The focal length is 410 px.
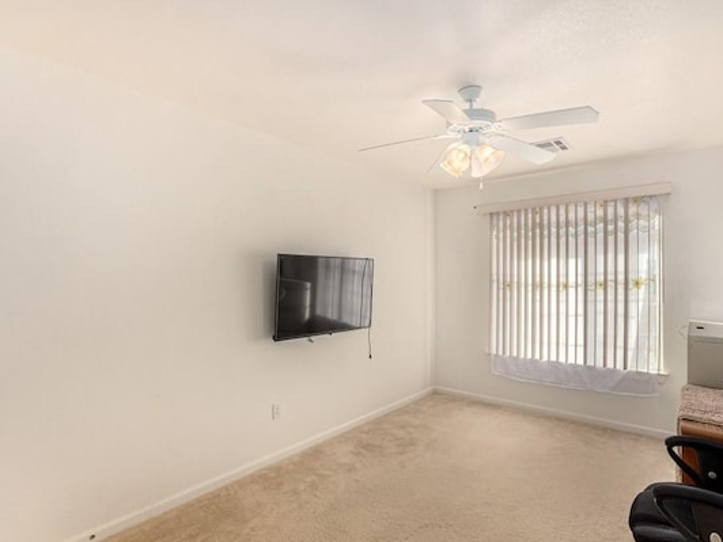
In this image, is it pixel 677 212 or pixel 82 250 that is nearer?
pixel 82 250

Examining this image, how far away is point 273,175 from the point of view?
3.16m

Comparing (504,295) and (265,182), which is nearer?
(265,182)

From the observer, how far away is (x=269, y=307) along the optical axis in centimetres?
310

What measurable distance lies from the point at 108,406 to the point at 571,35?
296 cm

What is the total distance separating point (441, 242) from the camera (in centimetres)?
499

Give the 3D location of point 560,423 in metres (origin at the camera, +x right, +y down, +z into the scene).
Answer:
(1.91, 1.46, 3.96)

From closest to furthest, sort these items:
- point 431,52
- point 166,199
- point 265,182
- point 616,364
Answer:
point 431,52, point 166,199, point 265,182, point 616,364

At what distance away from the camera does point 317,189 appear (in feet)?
11.5

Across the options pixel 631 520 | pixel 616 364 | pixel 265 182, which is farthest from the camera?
pixel 616 364

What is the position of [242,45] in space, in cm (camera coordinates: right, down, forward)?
(-55, -104, 192)

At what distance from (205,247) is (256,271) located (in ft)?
1.40

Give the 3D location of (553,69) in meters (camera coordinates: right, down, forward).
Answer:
(0.98, -1.03, 2.14)

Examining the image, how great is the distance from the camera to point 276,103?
2.57m

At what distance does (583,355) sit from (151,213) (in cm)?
386

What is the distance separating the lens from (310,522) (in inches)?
92.7

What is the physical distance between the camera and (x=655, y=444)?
3441 millimetres

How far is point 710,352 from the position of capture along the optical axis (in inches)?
87.2

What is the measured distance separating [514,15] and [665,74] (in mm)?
1093

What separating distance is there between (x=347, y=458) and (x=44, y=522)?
1888mm

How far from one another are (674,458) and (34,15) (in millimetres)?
3234

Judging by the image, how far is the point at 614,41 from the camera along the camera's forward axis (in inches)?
74.7
